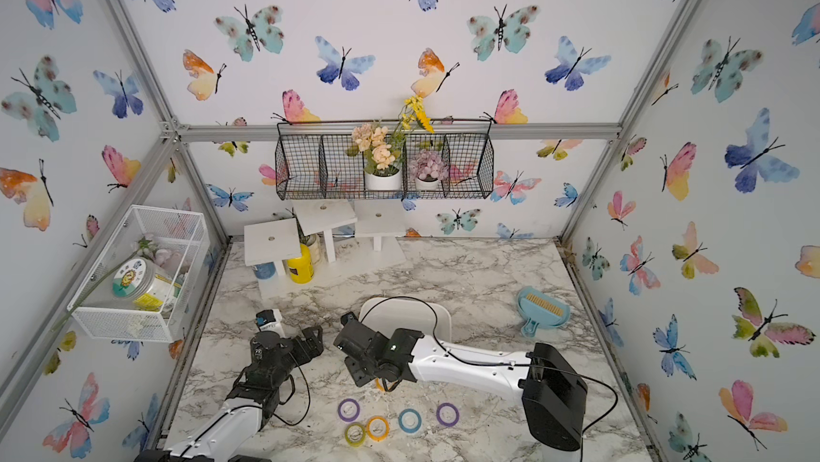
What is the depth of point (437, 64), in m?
0.856
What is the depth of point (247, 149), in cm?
102.0
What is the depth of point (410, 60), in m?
0.850
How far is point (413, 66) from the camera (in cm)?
86.2
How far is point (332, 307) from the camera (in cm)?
106.3
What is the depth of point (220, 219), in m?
1.207
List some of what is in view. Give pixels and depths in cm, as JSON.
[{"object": "yellow-green tape roll", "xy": [354, 444], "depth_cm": 81.8}, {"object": "blue tape roll", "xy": [409, 420], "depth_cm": 85.7}, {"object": "glass jar behind bottle", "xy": [316, 241], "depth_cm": 111.1}, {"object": "yellow artificial flower stem", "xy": [414, 110], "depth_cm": 83.3}, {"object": "blue cup", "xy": [267, 270], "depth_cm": 107.8}, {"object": "white pot purple flowers", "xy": [427, 168], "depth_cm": 88.7}]
